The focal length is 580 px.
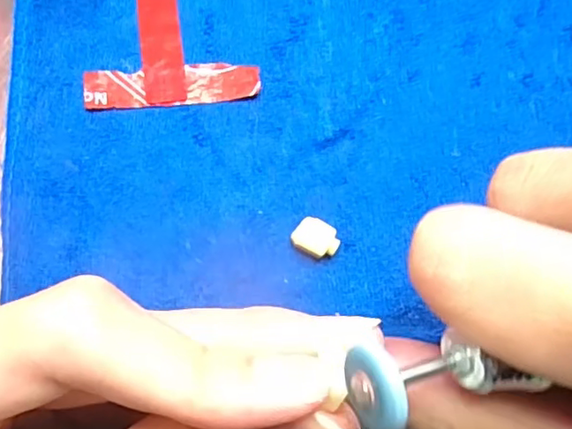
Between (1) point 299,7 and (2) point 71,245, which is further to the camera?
(1) point 299,7

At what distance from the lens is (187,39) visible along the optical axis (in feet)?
0.66

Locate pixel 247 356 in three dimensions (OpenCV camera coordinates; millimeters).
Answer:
(-7, 25, 102)

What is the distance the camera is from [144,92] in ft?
0.63

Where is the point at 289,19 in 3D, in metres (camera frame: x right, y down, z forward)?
(0.001, -0.068, 0.206)

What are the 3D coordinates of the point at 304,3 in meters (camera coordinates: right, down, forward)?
(0.006, -0.074, 0.208)

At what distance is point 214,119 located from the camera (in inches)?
7.64

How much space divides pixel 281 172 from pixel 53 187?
0.07 m

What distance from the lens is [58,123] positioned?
0.19m

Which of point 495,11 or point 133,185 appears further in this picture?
point 495,11

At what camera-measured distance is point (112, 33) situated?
199mm

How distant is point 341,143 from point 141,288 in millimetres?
80

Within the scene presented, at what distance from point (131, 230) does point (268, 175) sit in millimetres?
48

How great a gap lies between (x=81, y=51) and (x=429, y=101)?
120 millimetres

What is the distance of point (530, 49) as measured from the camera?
21.1 cm

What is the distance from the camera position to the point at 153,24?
200 millimetres

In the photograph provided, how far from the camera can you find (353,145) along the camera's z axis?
0.643ft

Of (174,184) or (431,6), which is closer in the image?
(174,184)

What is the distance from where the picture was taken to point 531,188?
0.12 m

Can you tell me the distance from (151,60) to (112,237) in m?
0.06
